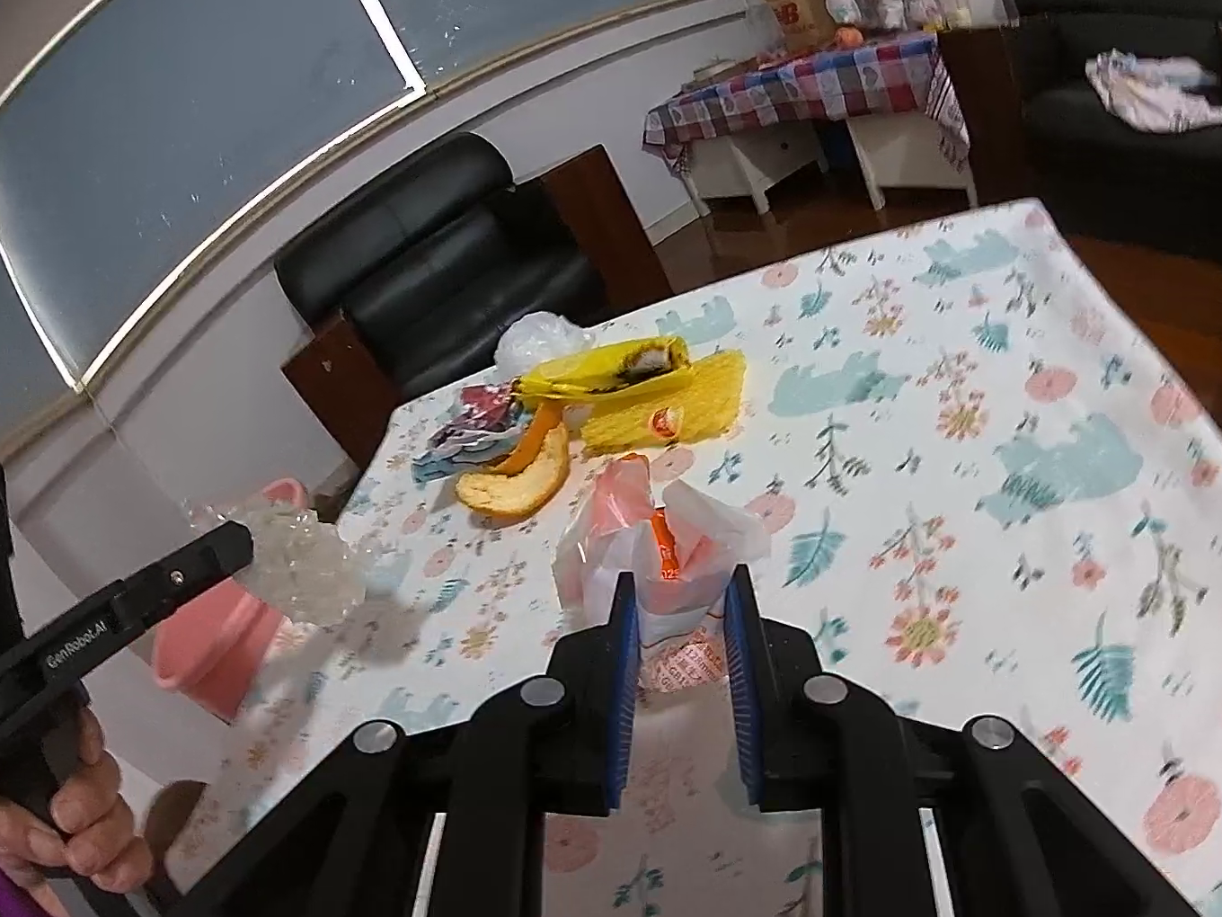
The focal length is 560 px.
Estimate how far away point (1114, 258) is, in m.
0.916
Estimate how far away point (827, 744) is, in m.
0.068
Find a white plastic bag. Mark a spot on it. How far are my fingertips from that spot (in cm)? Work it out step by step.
Where the fingertips would meet: pixel (685, 596), depth ≈ 12.9 cm
White plastic bag: pixel (535, 339), depth ≈ 31.7 cm
Ahead = object depth − fingertip depth = 31.7 − 12.9 = 18.8 cm
Right of the fingertips ≈ -8.7 cm
Down from the fingertips ≈ -9.8 cm
Distance = √(ahead² + right² + down²) = √(18.8² + (-8.7)² + (-9.8)²) = 22.9 cm
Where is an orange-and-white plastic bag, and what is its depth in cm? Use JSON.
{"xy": [680, 550], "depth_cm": 13.4}
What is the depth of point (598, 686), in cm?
8.0
